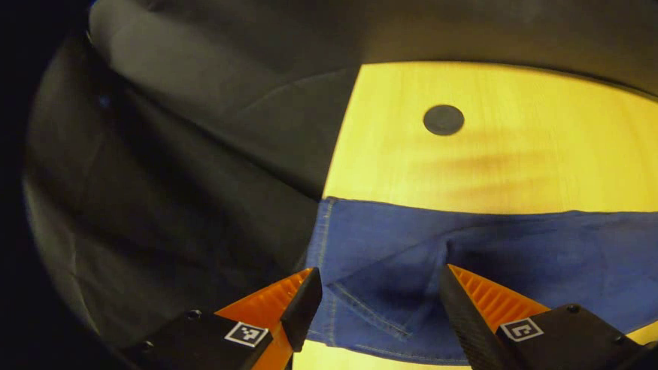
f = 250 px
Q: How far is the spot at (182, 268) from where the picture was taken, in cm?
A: Around 43.2 cm.
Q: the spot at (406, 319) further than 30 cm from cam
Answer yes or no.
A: No.
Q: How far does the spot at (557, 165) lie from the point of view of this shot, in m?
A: Around 0.179 m.
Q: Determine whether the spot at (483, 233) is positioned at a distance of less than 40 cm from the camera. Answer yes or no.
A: Yes.
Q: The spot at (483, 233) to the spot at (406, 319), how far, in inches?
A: Around 4.8 in.
